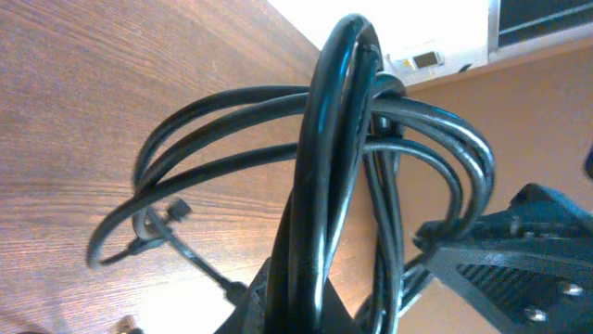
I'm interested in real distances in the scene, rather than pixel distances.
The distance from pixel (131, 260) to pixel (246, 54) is 358mm.
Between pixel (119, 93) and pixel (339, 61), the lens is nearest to pixel (339, 61).
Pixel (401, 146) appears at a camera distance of 110mm.
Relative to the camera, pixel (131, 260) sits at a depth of 307mm.
